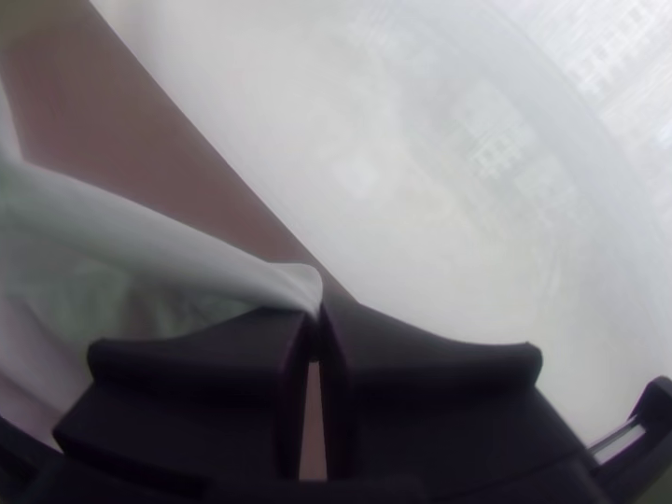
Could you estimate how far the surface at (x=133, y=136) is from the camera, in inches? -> 9.0 in.
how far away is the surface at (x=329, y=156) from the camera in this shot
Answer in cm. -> 30.8 cm.
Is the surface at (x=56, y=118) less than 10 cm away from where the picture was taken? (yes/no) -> No.
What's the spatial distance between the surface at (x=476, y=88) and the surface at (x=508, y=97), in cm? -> 3.5 cm.
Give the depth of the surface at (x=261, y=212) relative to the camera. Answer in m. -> 0.257 m.
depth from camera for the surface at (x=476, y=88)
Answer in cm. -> 26.9 cm.
